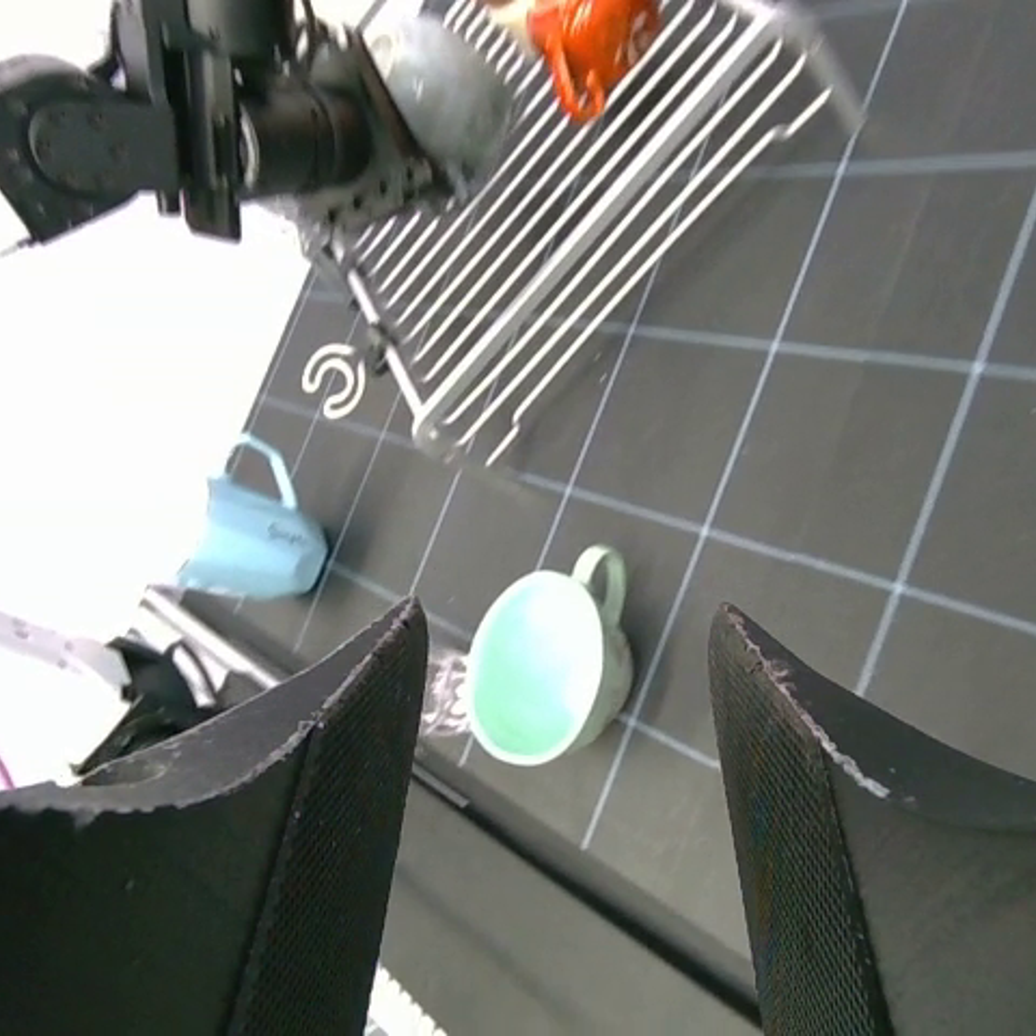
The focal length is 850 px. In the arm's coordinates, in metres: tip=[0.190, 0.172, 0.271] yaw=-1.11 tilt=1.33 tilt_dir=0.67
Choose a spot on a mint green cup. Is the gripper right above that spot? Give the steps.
Mint green cup: at (551, 652)
Where the gripper would land: (979, 754)
Offset right in the picture ≈ -0.206 m
Offset up in the picture ≈ 0.064 m
Picture right, in the arm's axes = (cos(yaw), sin(yaw)) = (cos(-1.11), sin(-1.11)) = (0.445, -0.896)
Picture up, in the arm's axes = (-sin(yaw), cos(yaw)) = (0.896, 0.445)
Move = offset right × picture right + offset up × picture up = -0.206 × (0.445, -0.896) + 0.064 × (0.896, 0.445) = (-0.034, 0.213) m
Target = tip + move = (0.190, 0.172) + (-0.034, 0.213) = (0.156, 0.385) m
Length of the move = √((-0.034)² + 0.213²) = 0.216 m
Lined up (within 0.02 m)? 0.216 ≥ 0.02, so no
